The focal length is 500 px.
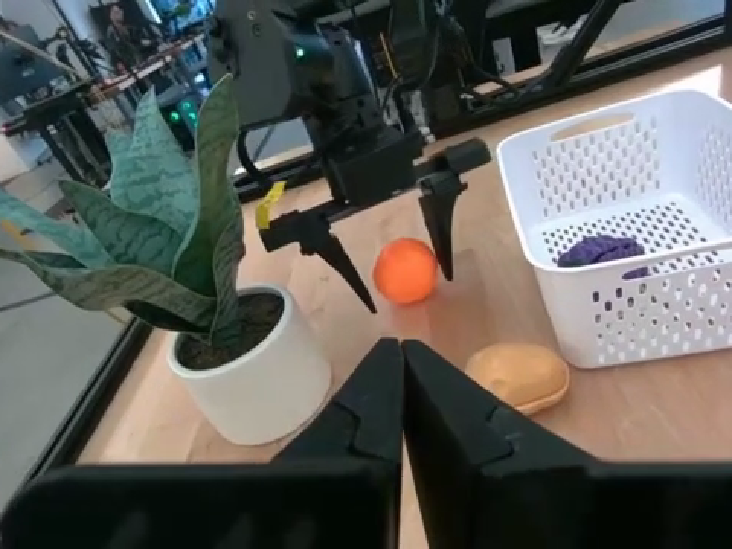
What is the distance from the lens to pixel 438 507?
0.253 ft

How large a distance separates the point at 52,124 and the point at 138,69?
0.816 m

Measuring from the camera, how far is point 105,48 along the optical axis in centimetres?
378.6

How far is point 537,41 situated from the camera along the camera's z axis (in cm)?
93.0

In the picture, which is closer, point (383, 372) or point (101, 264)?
point (383, 372)

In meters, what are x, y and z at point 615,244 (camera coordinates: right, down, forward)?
(0.160, -0.019, 0.318)

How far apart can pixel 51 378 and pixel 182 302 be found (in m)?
2.370

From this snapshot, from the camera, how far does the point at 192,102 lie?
4.446m

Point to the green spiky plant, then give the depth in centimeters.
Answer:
(206, 229), 28.2 centimeters

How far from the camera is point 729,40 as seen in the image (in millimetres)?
588

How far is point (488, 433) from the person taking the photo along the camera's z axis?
65mm

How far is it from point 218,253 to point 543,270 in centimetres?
18.4

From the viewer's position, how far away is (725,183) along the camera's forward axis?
336 mm

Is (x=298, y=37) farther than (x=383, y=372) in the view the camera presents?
Yes

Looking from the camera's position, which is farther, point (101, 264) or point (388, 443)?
point (101, 264)

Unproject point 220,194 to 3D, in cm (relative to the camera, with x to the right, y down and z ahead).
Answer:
(-8.2, -4.5, 27.7)

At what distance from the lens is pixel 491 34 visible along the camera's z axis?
0.933m

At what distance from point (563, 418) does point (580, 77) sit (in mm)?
508
